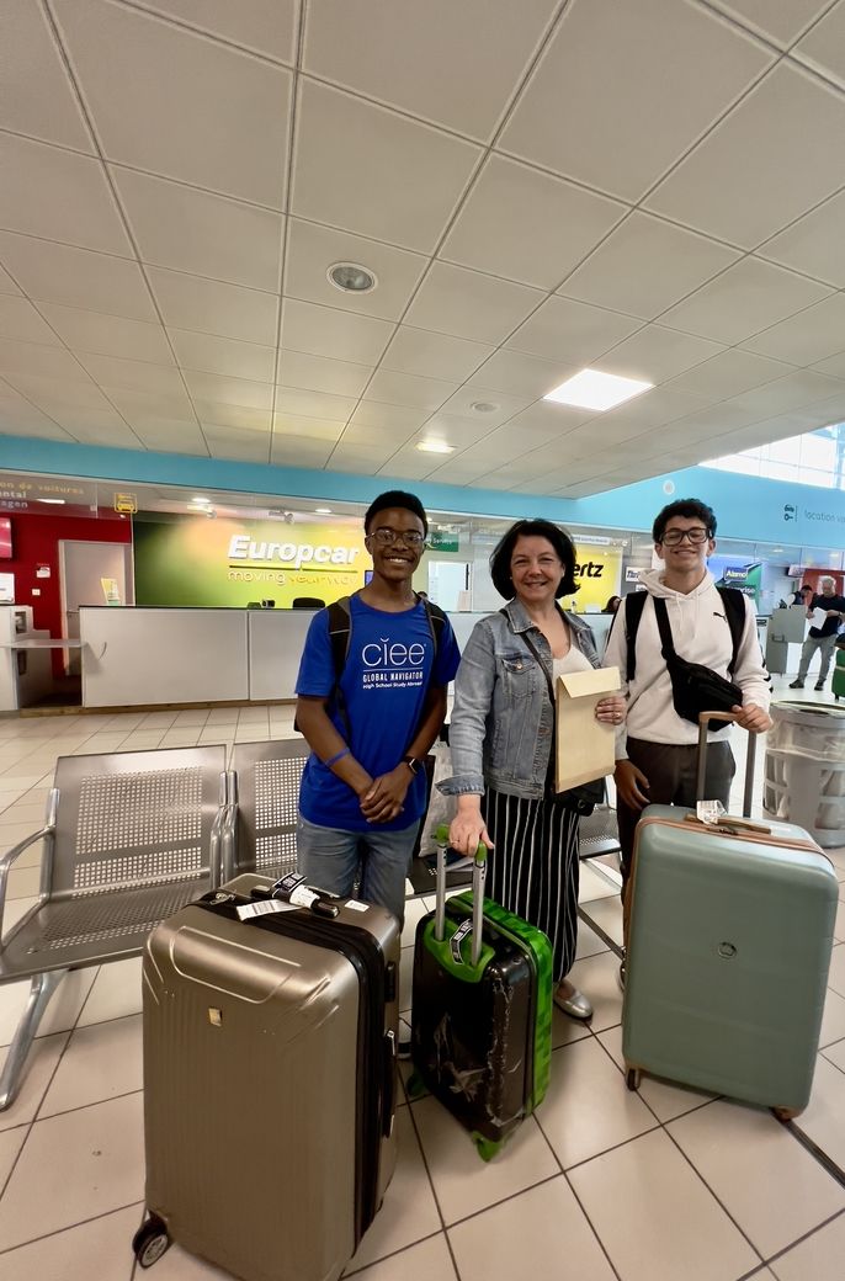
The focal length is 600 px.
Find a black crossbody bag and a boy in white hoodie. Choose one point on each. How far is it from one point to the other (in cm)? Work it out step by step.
Black crossbody bag: pixel (694, 679), depth ≈ 200.1 cm
Boy in white hoodie: pixel (650, 682), depth ≈ 210.1 cm
Gap in the image plane ≈ 11.0 cm
Depth gap = 210.1 - 200.1 = 10.0 cm
Distance = sqrt(gap in the image plane^2 + depth gap^2) = sqrt(11.0^2 + 10.0^2) = 14.9 cm
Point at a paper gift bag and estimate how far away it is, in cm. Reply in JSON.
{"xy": [583, 728], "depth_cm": 176.5}
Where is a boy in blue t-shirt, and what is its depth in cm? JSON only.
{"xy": [372, 719], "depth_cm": 176.7}
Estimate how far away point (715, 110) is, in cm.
202.6
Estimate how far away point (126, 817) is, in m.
2.28
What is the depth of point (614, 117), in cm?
206.1
